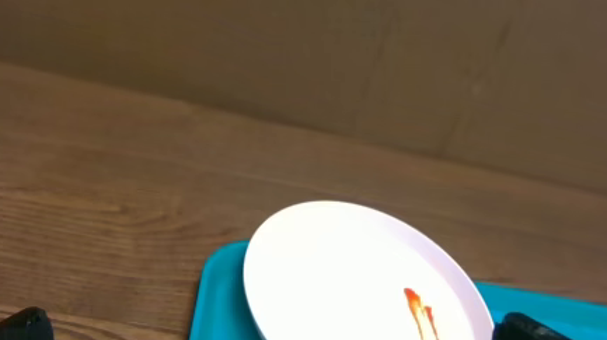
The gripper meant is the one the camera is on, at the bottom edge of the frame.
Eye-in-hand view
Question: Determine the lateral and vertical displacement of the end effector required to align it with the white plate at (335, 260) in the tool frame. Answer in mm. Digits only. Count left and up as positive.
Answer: [-50, -155]

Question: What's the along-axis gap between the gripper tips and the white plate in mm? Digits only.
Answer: 230

